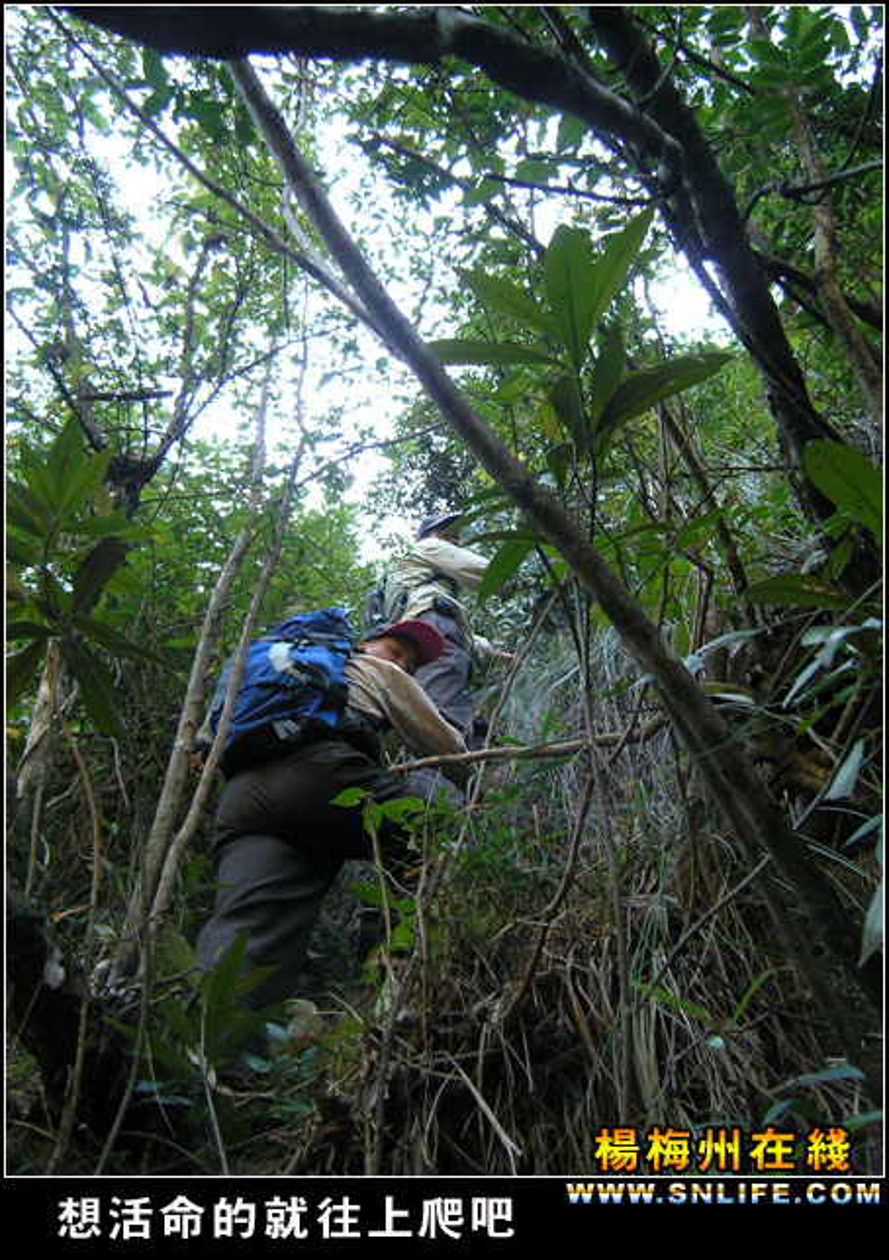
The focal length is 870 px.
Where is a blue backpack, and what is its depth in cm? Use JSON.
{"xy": [286, 687], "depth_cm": 201.9}
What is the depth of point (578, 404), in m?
1.10
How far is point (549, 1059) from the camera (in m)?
1.28
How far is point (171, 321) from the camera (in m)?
2.44
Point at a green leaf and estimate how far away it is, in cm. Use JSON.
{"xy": [572, 290], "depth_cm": 104.7}
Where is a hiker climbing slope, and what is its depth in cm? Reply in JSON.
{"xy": [302, 814], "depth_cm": 199.0}
